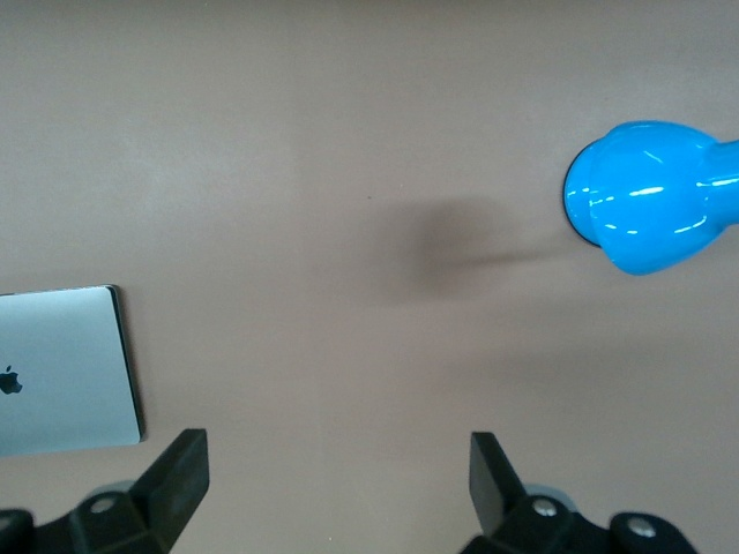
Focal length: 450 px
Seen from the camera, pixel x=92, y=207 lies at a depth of 0.55 meters.
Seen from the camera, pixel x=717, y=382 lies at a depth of 0.59 meters.
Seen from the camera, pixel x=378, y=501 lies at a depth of 0.61 meters.
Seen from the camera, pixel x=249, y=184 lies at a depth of 0.55 meters.
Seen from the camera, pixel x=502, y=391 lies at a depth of 0.59 meters.
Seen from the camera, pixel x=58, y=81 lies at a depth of 0.53 meters.
